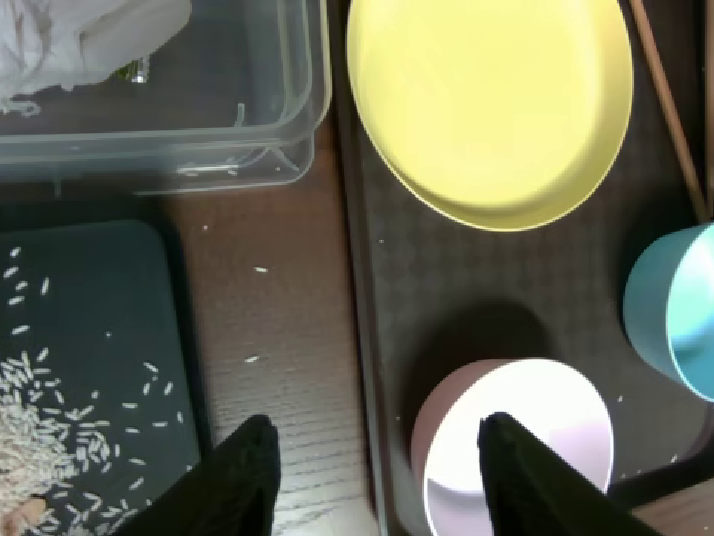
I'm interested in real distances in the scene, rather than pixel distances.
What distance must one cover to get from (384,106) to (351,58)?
0.031m

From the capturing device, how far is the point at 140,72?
22.8cm

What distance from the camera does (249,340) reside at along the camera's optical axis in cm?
25.6

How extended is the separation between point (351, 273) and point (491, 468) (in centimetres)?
18.7

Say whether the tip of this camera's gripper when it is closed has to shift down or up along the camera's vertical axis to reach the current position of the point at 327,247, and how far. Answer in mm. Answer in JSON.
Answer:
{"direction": "up", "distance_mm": 45}

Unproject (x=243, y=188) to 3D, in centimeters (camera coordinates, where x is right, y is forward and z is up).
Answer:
(-5.8, 25.0, 4.1)

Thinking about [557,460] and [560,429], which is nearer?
[557,460]

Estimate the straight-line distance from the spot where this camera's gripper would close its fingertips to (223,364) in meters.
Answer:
0.174

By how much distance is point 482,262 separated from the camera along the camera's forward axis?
292mm

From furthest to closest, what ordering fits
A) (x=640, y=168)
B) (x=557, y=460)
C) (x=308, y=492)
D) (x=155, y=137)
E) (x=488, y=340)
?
(x=640, y=168) > (x=488, y=340) > (x=308, y=492) > (x=155, y=137) > (x=557, y=460)

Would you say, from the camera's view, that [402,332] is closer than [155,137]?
No

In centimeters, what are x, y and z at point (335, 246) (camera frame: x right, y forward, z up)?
(-1.1, 26.7, 1.2)

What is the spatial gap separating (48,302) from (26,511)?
0.315 feet

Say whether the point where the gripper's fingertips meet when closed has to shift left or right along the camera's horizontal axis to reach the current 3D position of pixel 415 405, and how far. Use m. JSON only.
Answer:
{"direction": "right", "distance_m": 0.032}

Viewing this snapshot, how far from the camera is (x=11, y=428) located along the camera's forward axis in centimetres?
22.3

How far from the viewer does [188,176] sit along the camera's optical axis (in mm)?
241

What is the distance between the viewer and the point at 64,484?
0.230 meters

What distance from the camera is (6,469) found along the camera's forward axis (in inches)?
8.77

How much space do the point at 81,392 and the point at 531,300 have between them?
25.6 cm

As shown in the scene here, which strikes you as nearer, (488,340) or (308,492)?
(308,492)

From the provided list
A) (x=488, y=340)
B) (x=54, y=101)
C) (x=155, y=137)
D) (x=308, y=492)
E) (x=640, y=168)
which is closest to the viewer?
(x=155, y=137)

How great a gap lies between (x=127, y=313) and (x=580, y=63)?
302 mm

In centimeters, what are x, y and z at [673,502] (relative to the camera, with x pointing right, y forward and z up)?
(23.9, 35.2, -17.7)

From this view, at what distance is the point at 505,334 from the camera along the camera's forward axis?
300 millimetres

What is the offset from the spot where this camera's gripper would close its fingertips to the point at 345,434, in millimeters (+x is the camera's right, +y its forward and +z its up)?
(-9, 180, -60)

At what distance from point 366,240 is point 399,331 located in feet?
0.183

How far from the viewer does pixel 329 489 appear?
10.77 inches
